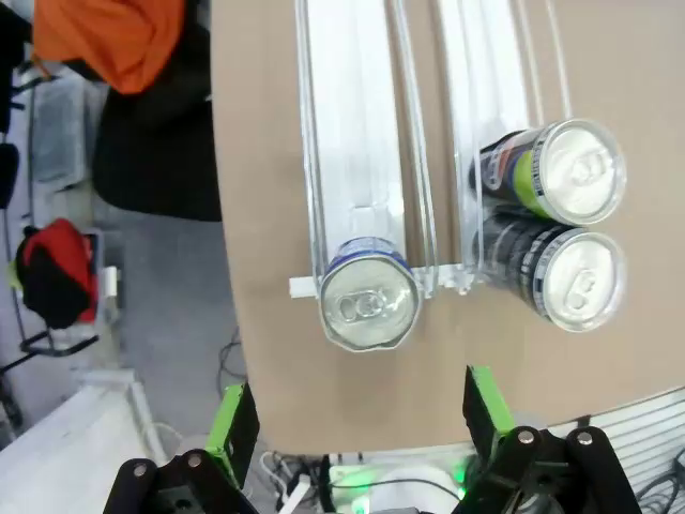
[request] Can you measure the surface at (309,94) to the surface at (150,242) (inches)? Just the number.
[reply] 46.8
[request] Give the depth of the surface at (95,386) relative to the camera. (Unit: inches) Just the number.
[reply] 54.4
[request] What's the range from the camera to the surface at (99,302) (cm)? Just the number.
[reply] 116.2
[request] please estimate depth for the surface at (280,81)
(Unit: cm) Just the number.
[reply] 30.0
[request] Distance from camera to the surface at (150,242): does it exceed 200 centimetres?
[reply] no
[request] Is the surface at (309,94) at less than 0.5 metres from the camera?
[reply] yes
